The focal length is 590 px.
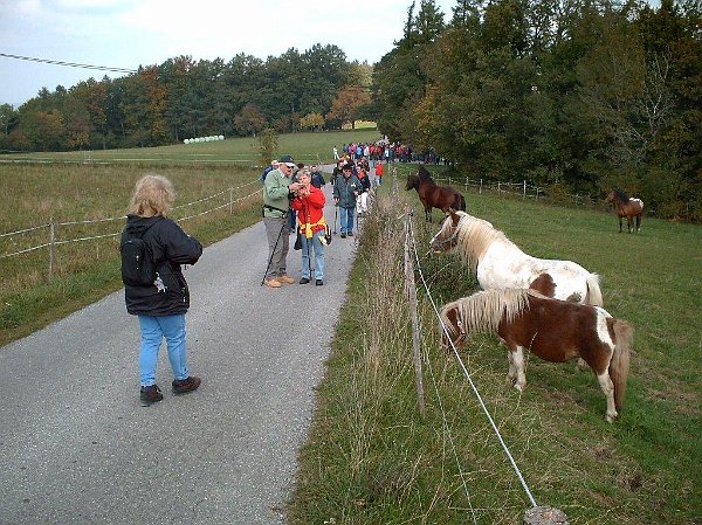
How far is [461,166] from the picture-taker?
1522 inches

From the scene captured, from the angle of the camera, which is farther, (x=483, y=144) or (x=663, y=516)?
(x=483, y=144)

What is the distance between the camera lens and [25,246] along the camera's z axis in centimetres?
1346

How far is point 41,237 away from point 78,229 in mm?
1183

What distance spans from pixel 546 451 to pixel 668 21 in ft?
115

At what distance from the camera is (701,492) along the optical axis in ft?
15.3

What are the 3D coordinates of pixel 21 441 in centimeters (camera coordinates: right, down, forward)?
(-243, 132, 433)

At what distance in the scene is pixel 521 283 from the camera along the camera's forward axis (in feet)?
23.5

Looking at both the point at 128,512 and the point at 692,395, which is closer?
the point at 128,512

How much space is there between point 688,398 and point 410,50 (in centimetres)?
5030

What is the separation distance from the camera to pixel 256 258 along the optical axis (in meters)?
11.7

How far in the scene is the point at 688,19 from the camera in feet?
105

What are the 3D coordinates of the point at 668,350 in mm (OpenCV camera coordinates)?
(4381, 1210, 8102)

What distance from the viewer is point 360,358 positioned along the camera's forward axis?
5.33m

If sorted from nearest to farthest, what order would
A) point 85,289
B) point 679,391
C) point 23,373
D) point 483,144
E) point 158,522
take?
point 158,522, point 23,373, point 679,391, point 85,289, point 483,144

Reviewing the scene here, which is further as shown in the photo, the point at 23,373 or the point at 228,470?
the point at 23,373

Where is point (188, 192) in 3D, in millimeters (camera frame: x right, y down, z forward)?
(-7404, -3208, 26844)

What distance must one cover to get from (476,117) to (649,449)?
31424 millimetres

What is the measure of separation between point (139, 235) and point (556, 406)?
4.25 meters

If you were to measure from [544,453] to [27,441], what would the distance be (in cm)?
390

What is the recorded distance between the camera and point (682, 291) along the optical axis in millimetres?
11891

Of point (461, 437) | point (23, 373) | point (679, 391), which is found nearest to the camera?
point (461, 437)

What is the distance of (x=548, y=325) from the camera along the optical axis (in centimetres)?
587
